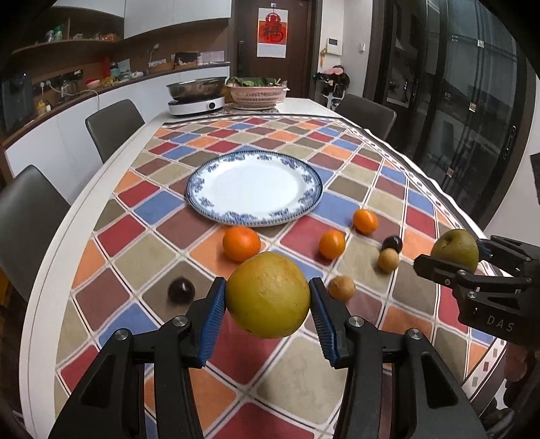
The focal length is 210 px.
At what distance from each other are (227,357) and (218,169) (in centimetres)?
30.8

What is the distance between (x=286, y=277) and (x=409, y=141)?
1.82m

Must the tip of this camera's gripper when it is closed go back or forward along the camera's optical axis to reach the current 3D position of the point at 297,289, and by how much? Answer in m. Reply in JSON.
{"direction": "back", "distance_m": 0.030}

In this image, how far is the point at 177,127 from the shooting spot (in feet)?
1.99

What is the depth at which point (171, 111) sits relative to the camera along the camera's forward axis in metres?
0.68

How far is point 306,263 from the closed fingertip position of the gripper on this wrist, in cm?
10.8

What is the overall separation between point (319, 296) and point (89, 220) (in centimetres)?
38.2

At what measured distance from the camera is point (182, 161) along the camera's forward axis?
40.1cm

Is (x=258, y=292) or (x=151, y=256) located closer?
(x=258, y=292)

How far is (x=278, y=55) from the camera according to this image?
173.6 cm

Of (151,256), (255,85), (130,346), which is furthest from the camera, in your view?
(255,85)

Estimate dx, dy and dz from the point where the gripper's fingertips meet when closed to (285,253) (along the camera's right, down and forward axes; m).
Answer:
(0.021, -0.007, 0.108)

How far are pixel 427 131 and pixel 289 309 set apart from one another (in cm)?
164.7

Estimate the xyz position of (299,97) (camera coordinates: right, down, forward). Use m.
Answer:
(0.393, -1.621, 2.148)

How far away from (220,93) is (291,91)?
181.5cm

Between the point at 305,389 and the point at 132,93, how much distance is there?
6.806 ft

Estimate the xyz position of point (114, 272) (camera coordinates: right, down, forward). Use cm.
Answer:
(-19.1, 5.3, 20.3)

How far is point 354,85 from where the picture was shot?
162.7cm

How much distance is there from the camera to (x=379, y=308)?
7.38 inches

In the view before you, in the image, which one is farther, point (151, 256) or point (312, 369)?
point (151, 256)

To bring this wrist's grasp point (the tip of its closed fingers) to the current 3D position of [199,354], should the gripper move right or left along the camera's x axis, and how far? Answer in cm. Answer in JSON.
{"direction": "left", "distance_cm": 2.3}

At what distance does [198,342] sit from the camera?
0.07m

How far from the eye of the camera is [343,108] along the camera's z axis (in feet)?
2.75

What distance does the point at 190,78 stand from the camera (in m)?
1.42

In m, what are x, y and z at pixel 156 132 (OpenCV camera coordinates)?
(-0.375, -0.325, 0.572)

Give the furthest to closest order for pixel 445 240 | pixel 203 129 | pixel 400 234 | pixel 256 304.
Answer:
pixel 203 129 → pixel 400 234 → pixel 445 240 → pixel 256 304

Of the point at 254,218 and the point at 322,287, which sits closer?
the point at 322,287
